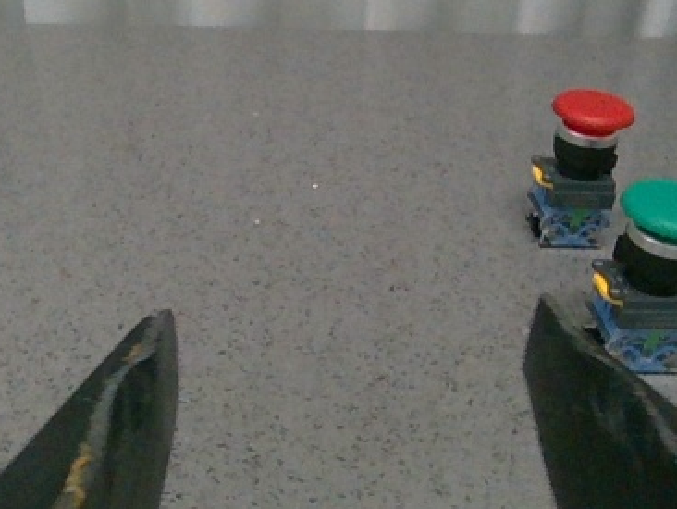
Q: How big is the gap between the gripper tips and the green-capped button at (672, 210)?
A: 219 mm.
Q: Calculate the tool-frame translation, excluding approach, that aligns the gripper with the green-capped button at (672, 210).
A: 138 mm to the right, 80 mm down.
